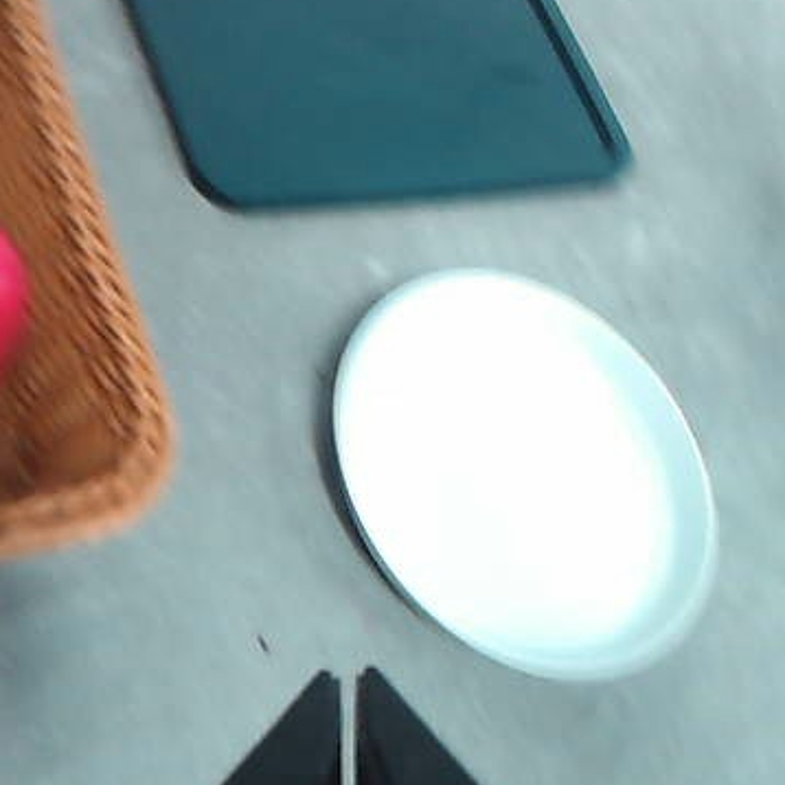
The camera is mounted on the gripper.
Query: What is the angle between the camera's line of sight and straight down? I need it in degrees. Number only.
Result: 39
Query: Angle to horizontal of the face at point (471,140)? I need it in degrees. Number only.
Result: 2
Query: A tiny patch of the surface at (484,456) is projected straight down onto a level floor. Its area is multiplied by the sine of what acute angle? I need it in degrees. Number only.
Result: 90
